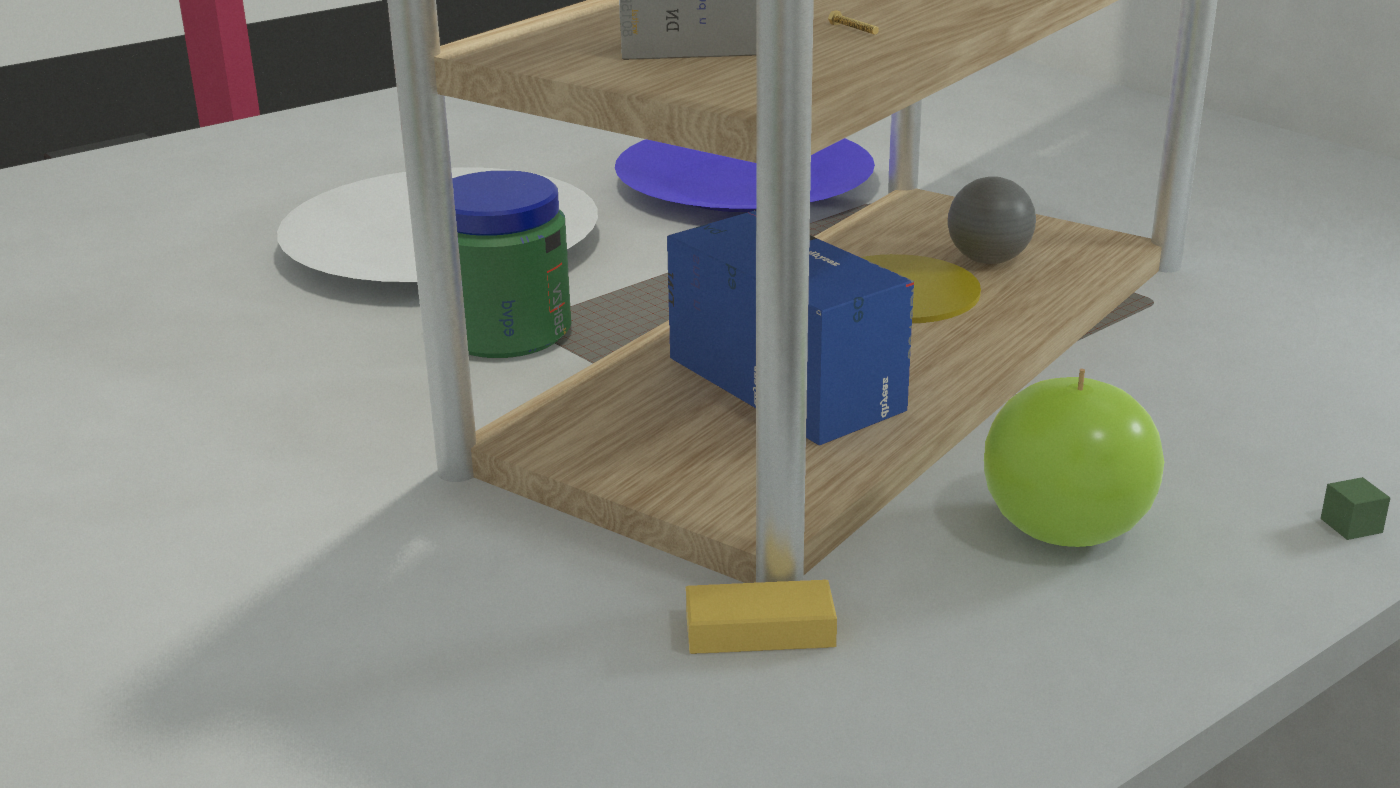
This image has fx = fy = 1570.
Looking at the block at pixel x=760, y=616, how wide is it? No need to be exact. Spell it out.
thirty-one millimetres

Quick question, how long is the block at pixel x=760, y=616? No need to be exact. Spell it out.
sixty-five millimetres

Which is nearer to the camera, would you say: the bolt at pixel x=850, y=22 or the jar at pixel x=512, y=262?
the bolt

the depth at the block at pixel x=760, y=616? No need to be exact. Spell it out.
six hundred eighty-one millimetres

